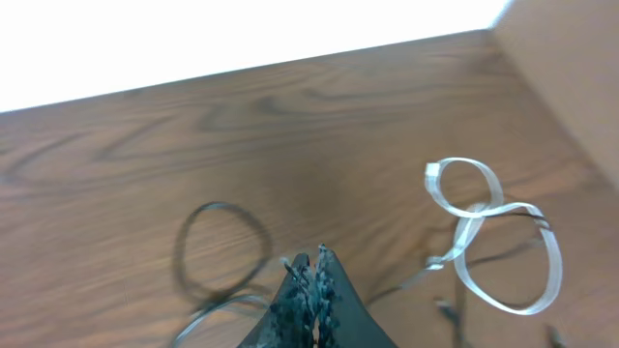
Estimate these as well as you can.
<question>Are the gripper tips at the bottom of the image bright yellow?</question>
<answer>No, they are dark, nearly black.</answer>
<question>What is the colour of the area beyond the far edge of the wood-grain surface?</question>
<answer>It is white.</answer>
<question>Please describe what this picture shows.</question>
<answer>The picture shows a brown wood-grain surface on which several thin, looped, strap-like or cable-like items lie, with the dark tips of a gripper at the bottom edge.</answer>
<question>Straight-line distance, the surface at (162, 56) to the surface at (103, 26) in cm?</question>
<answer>They're about 7.5 centimeters apart.</answer>
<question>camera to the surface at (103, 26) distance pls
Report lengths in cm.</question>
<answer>Roughly 36.8 centimeters from the viewpoint.</answer>
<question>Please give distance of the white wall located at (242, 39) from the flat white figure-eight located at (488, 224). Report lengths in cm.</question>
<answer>43.0 centimeters</answer>
